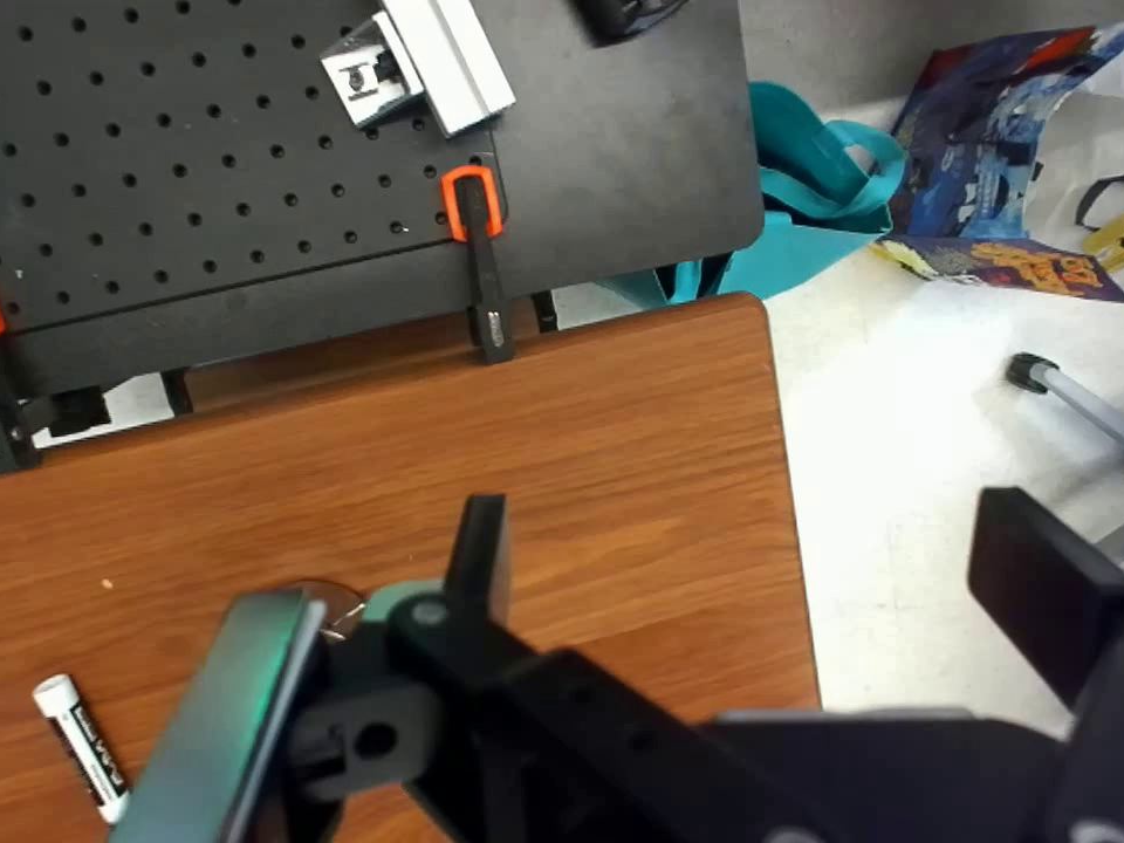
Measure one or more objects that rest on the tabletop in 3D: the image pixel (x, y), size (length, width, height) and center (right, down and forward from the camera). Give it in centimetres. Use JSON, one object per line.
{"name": "white marker", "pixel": [56, 697], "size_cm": [9.2, 1.8, 1.8], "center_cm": [-26.8, 18.3, 49.8]}

